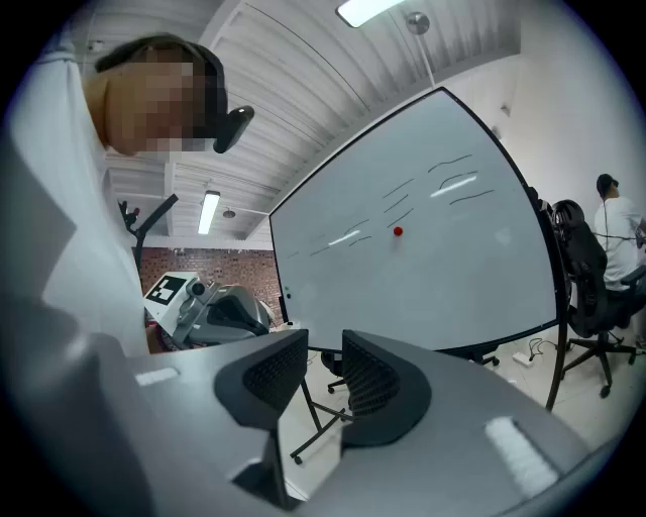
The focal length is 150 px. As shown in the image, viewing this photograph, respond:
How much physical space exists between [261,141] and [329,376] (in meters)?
3.028

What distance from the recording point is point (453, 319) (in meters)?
0.359

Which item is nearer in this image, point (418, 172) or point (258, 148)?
point (418, 172)

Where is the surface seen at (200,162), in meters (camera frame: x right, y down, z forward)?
(-1.640, -1.245, 1.486)

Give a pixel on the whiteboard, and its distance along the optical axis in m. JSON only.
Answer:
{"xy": [425, 273], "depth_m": 0.425}

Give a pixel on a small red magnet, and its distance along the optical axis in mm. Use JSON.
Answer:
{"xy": [398, 232], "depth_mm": 483}

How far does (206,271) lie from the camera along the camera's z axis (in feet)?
9.368

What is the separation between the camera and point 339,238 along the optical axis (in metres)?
0.646

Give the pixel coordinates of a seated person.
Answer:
(611, 216)

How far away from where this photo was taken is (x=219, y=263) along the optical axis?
10.194ft

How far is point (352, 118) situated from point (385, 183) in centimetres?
170.5

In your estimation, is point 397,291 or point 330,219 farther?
point 330,219

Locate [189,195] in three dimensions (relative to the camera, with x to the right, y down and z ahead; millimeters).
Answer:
(-2217, -1001, 1911)

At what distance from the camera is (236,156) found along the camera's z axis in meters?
1.628

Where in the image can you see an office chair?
(585, 293)

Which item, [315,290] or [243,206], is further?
[243,206]

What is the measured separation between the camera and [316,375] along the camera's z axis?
1.725 meters

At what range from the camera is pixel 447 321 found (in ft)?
1.216

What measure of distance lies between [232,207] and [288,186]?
1162 mm

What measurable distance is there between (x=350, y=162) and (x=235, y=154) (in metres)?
1.855

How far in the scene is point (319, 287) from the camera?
0.717 metres
